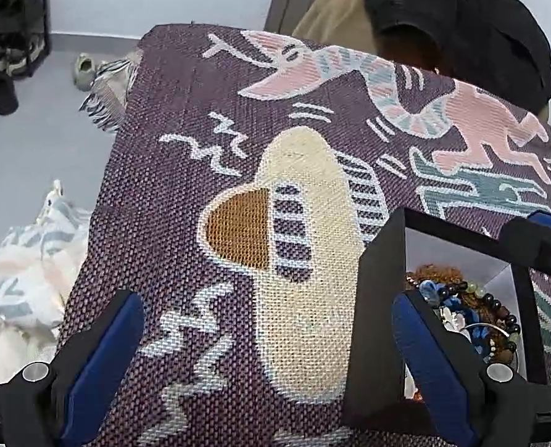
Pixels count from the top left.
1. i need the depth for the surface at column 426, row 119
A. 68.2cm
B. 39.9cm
B
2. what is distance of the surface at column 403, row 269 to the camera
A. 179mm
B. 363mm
A
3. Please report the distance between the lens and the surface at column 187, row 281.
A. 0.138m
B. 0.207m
B
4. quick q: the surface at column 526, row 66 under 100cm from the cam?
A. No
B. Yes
B
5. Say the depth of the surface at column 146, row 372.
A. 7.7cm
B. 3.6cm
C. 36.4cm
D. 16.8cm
D
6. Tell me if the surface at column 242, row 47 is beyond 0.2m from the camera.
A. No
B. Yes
B
